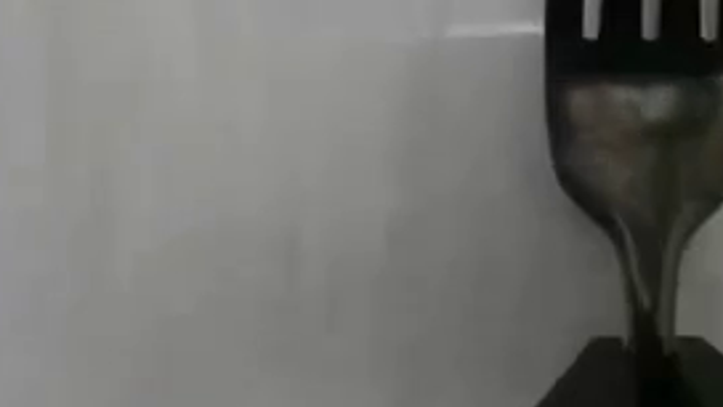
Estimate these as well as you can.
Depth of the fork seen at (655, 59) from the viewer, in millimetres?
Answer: The camera is 98 millimetres from the fork seen at (655, 59).
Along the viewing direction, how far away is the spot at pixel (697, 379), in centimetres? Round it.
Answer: 9 centimetres or so.
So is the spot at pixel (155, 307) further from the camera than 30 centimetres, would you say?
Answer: no
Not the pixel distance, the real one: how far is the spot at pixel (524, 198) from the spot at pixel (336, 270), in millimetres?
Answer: 26 millimetres
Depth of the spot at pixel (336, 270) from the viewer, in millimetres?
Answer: 115 millimetres, roughly.
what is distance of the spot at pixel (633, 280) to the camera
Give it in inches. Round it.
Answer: Around 4 inches.
